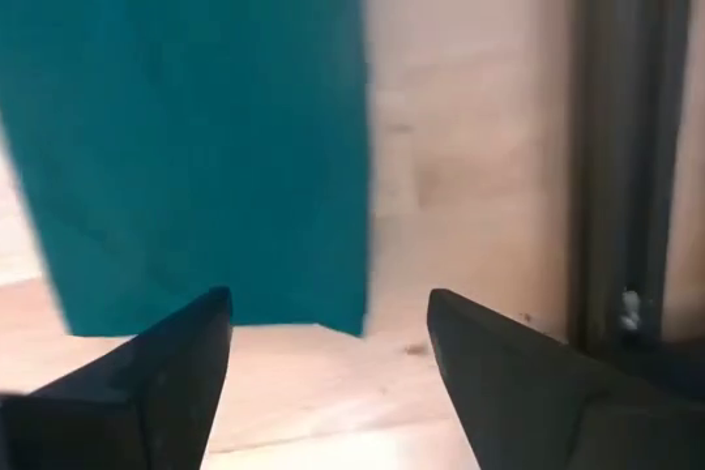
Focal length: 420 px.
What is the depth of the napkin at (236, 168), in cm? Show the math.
True size ~ 12.2 cm
Opposite edges: (13, 168), (367, 168)
Size in the image = 367 - 13 = 354 px
Distance = focal length * true size / size in the image = 420 * 12.2 / 354 = 14.5 cm
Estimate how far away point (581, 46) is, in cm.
12.8
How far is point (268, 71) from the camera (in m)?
0.132
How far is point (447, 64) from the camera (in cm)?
13.0
